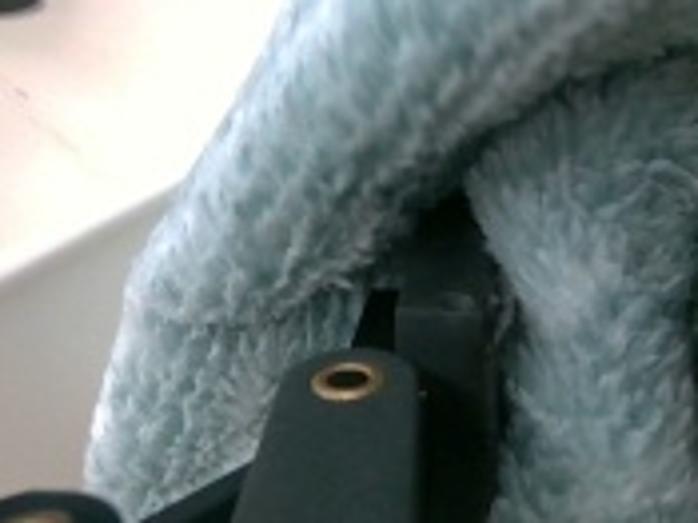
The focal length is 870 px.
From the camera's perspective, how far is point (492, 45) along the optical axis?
0.07m

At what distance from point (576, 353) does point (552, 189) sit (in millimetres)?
15

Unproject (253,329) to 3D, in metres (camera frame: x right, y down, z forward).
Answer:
(-0.009, 0.007, 0.092)

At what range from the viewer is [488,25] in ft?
0.22

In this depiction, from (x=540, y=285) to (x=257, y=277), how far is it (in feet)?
0.09

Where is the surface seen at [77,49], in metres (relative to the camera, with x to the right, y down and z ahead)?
(-0.083, -0.067, 0.286)

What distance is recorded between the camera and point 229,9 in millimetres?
287

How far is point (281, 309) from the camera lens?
9.1 centimetres

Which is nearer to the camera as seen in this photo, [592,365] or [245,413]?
[592,365]

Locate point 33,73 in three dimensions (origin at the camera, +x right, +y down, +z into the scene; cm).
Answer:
(-9.6, -5.9, 28.8)

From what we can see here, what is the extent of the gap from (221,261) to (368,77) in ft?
0.08

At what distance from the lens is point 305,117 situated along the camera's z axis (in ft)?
0.25

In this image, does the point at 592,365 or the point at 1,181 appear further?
the point at 1,181

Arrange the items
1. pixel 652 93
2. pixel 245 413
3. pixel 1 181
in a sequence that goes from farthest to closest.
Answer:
pixel 1 181 → pixel 245 413 → pixel 652 93

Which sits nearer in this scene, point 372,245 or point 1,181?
point 372,245

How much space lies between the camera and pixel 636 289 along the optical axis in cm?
7.5

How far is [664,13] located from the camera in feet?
0.20

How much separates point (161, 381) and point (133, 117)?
221 mm

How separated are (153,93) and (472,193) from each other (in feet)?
0.76

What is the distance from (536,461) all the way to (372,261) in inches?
0.99

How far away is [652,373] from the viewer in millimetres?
75

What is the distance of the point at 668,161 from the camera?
0.245 feet

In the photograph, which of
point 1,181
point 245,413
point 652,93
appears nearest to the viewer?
point 652,93
